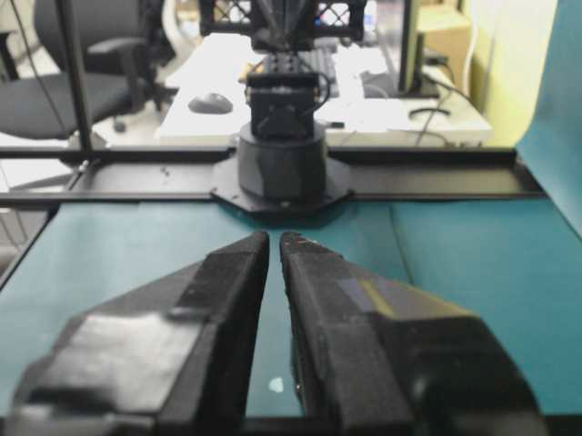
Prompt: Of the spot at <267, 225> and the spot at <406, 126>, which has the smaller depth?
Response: The spot at <267, 225>.

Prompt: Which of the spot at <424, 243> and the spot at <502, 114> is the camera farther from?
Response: The spot at <502, 114>.

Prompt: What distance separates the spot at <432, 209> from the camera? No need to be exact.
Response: 83 centimetres.

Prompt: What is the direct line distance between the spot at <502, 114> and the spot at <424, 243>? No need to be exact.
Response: 135 centimetres.

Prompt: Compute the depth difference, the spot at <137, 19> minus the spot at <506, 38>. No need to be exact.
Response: 45 centimetres.

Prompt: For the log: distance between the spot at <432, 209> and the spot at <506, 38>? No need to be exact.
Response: 130 centimetres.

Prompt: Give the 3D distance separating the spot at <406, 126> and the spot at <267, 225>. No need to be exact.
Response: 58 centimetres.

